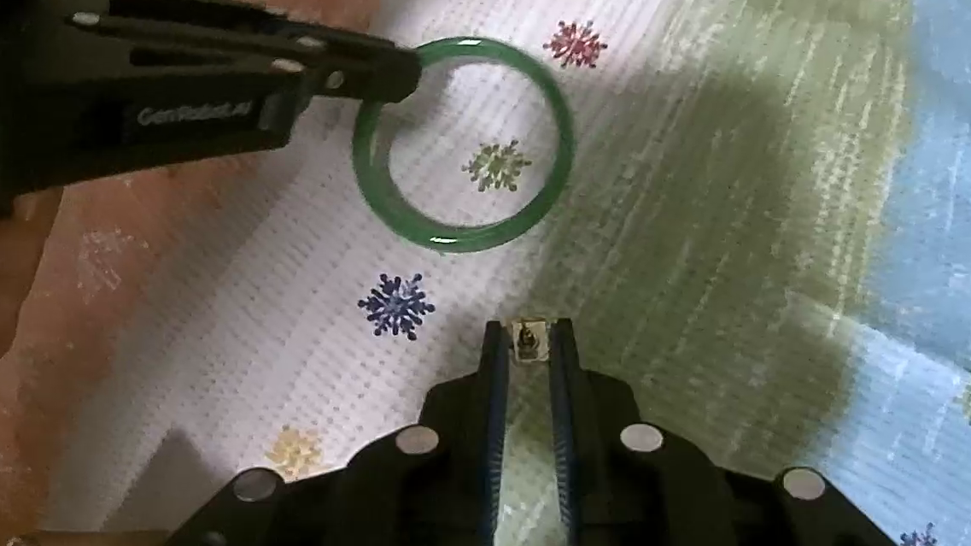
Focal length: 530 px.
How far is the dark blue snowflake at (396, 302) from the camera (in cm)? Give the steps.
True span ~ 1.9 cm
Endpoints: (396, 276), (396, 336)
Span in the image = 336 - 276 = 60 px
Depth = focal length * true span / span in the image = 530 * 1.9 / 60 = 16.8 cm
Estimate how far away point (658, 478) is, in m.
0.071
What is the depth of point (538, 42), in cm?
19.9
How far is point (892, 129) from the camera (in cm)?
16.9
